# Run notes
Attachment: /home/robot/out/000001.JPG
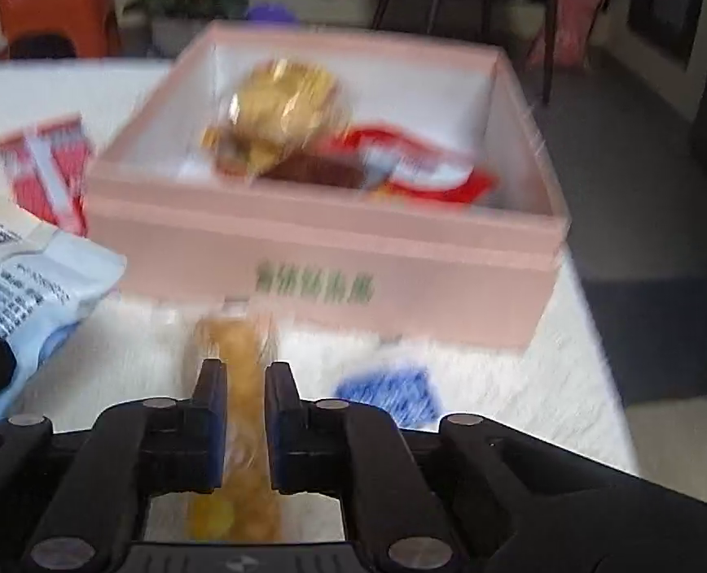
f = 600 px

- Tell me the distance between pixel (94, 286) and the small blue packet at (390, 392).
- 4.9 inches.
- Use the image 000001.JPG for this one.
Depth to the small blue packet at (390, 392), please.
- 9.7 inches.
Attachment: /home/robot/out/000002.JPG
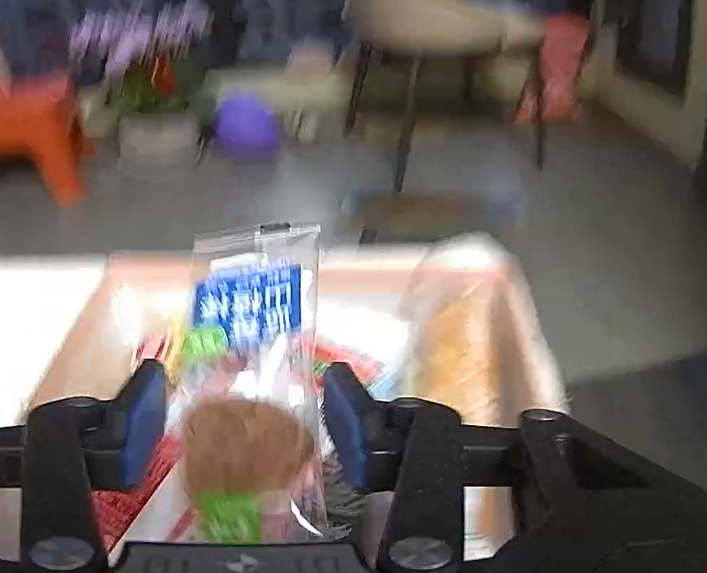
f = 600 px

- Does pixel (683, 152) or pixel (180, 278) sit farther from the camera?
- Pixel (683, 152).
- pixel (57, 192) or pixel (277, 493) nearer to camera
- Pixel (277, 493).
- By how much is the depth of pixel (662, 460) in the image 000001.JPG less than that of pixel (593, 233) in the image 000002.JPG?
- 23.4 inches.
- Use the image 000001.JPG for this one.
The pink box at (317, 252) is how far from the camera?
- 9.5 inches.
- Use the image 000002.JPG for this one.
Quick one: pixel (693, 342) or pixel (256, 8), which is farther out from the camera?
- Pixel (256, 8).
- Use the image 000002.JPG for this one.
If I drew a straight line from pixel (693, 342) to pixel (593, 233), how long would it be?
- 17.1 inches.
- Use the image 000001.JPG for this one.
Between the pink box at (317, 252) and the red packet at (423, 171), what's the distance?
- 4.2 inches.
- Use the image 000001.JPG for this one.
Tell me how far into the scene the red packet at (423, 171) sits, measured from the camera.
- 12.7 inches.
